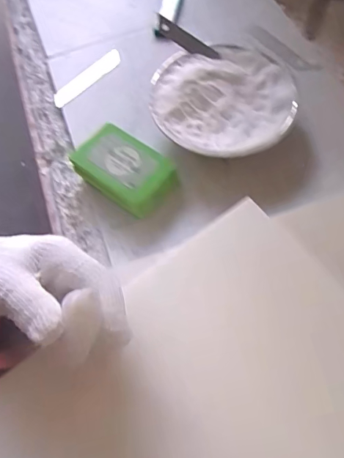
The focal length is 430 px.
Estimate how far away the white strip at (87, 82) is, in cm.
52.2
